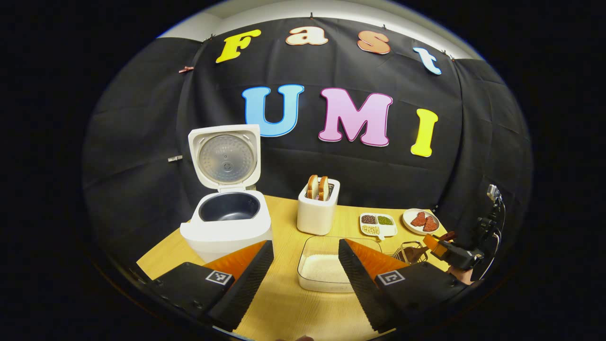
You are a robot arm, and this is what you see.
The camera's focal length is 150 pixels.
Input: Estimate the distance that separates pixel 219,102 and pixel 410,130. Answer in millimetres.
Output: 1059 mm
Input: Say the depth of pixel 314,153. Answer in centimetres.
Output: 73.2 cm
